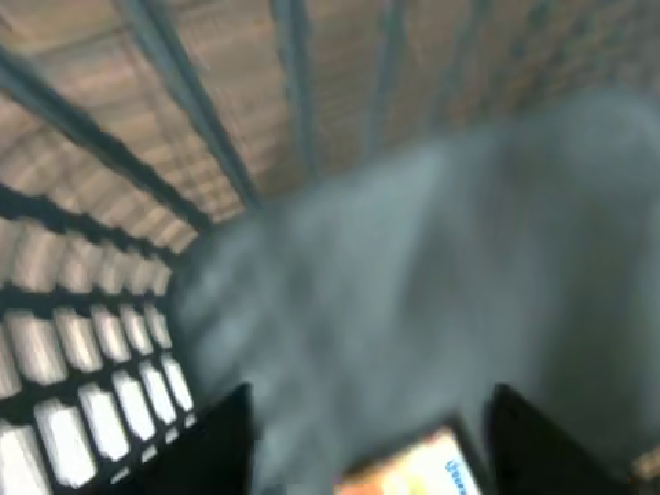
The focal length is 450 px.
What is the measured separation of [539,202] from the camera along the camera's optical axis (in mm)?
294

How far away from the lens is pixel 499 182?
294 millimetres

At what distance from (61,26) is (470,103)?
199 mm

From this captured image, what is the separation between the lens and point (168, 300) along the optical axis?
0.856 feet

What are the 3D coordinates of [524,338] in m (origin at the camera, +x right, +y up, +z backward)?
(0.127, -0.060, -0.281)

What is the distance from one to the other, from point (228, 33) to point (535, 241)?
0.24 m

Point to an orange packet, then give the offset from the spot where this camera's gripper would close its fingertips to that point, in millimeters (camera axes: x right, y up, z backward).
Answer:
[413, 472], offset (40, -93, -152)

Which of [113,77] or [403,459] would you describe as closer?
[113,77]

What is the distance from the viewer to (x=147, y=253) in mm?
229

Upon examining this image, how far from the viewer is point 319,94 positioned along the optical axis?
17.4 cm

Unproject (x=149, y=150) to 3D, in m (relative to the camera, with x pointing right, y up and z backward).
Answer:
(-0.064, 0.034, -0.164)

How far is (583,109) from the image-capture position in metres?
0.30

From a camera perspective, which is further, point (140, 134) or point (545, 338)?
point (545, 338)

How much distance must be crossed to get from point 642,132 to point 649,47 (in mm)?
65

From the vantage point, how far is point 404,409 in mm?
273

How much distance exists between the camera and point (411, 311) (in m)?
0.28

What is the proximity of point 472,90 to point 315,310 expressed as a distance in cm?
15.5

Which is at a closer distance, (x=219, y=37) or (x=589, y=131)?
(x=219, y=37)
